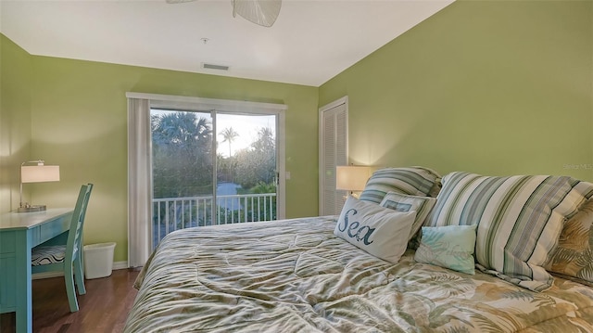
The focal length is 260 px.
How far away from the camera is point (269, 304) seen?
917mm

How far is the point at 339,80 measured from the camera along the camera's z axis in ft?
11.6

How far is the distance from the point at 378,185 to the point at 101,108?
10.8 feet

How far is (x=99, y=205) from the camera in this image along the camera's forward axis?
3156 millimetres

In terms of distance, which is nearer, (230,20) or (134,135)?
(230,20)

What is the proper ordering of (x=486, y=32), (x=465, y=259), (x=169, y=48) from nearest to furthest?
(x=465, y=259), (x=486, y=32), (x=169, y=48)

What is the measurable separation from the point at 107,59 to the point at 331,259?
3.40 metres

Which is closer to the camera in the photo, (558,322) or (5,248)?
(558,322)

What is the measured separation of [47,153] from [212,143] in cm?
179

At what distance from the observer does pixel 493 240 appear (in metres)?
1.13

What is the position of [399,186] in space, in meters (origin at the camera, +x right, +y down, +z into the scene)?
(0.71, 0.14, 1.82)

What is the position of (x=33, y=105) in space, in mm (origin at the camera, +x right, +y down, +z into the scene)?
(-2924, -681, 2938)

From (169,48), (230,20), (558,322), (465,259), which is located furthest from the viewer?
(169,48)

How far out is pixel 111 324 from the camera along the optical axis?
6.81 ft

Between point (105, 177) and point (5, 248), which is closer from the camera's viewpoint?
point (5, 248)

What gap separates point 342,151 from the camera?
3.53 m

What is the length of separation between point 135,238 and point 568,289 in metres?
3.73

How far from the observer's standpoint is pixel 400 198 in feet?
5.35

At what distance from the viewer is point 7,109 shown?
8.36 ft

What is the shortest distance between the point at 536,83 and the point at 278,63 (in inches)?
96.7

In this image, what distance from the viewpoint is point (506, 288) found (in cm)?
97

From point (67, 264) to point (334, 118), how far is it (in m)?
3.27

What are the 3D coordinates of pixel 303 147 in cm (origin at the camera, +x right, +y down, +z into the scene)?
(11, -28, 405)
